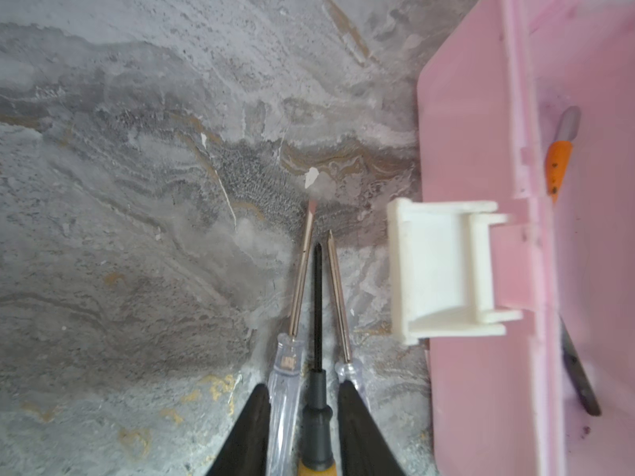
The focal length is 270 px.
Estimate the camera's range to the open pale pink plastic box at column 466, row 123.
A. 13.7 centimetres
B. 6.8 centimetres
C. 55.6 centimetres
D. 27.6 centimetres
A
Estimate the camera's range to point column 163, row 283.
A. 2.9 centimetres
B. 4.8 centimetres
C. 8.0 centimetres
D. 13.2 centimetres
D
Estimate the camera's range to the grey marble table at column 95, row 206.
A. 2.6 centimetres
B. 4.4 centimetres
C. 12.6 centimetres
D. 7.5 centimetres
C
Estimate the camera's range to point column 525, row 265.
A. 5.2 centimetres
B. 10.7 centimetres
B
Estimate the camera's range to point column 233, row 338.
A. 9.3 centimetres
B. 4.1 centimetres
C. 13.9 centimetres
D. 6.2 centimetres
C
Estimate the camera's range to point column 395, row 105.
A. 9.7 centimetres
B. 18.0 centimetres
B
